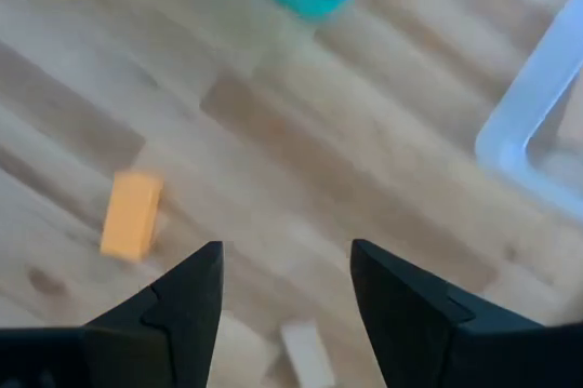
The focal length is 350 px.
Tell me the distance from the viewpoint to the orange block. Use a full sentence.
Looking through the camera, the orange block is about 0.263m away.
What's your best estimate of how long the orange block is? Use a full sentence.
Measured end to end, the orange block is approximately 0.066m.
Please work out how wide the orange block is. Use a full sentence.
The real width of the orange block is roughly 0.034m.
